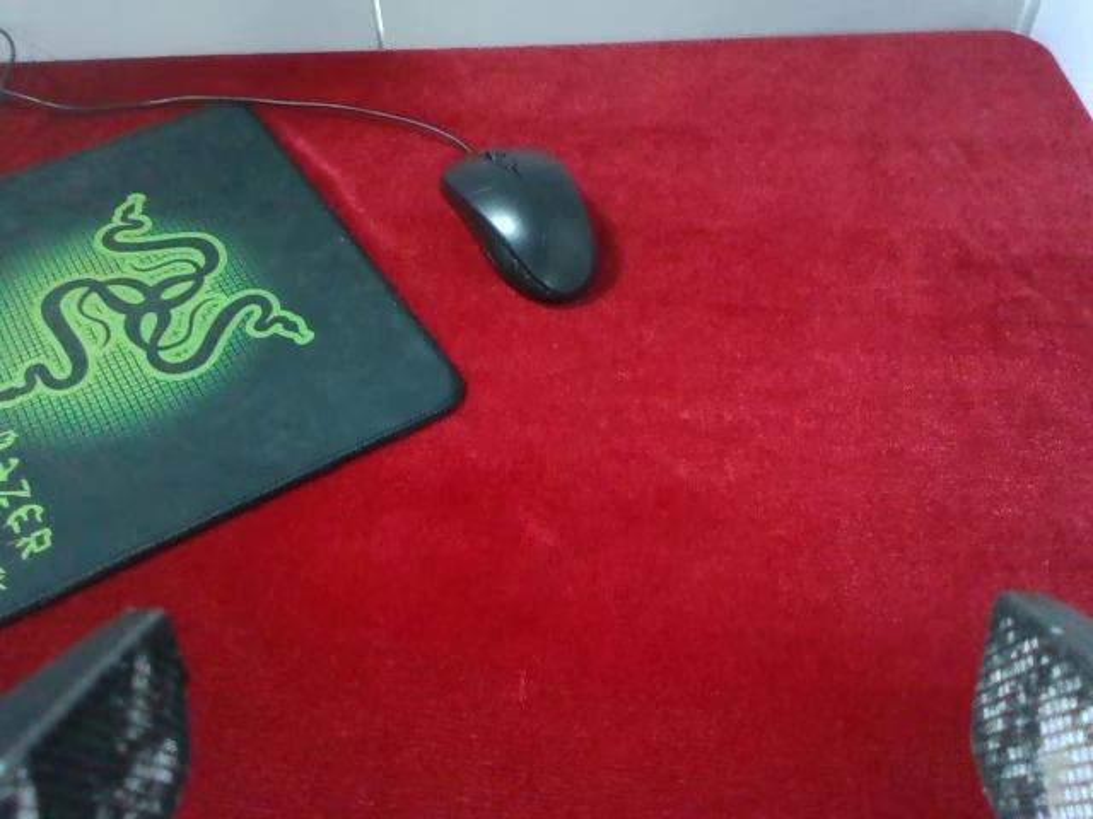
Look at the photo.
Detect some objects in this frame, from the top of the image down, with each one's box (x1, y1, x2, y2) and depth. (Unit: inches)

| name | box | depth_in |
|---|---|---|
| black green mouse pad | [0, 106, 461, 621] | 19.5 |
| black computer mouse | [442, 148, 596, 302] | 19.7 |

